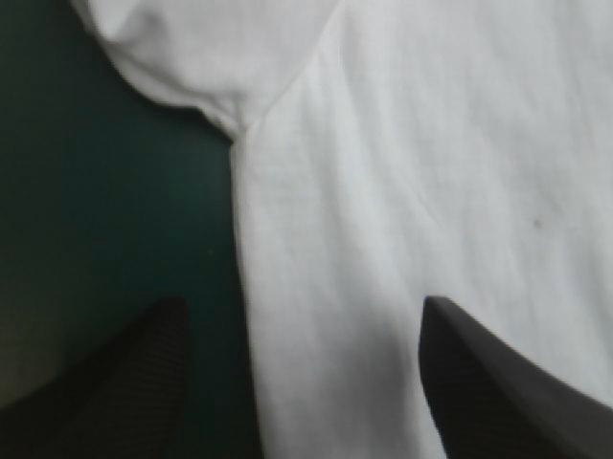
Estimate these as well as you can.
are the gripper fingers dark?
yep, they look black
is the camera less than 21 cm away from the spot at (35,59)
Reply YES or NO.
YES
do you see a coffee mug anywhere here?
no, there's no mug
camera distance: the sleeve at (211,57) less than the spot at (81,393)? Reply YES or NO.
NO
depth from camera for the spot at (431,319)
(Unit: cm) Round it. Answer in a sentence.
Relative to the camera, the spot at (431,319) sits at a depth of 11 cm.
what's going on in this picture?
a blurry close-up of a piece of white fabric, likely a shirt, lying on a dark greenish surface, with dark gripper fingers at the bottom.
